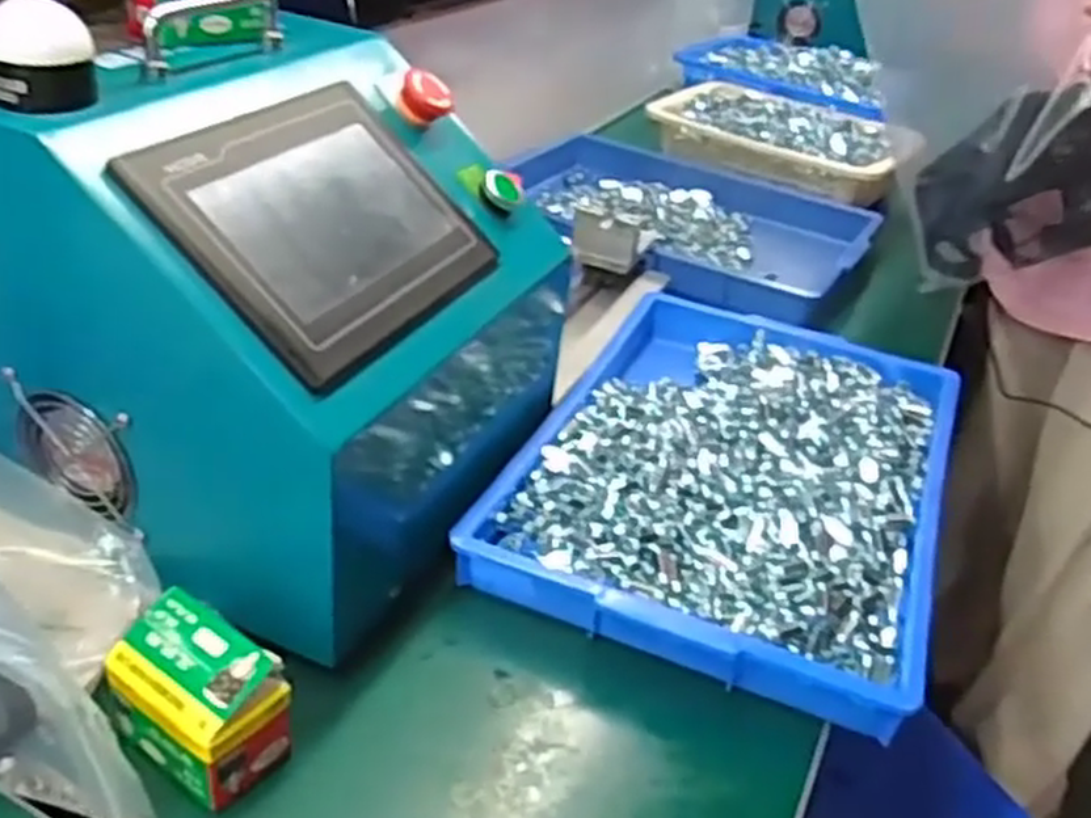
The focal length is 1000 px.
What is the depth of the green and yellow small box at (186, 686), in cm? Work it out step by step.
Opposite edges: (125, 633), (284, 762)
Actual span ≈ 10.5 cm
Span in pixels = √((284 - 125)² + (762 - 633)²) = 205 px
Distance = focal length · actual span / span in pixels = 1000 · 10.5 / 205 = 51.2 cm
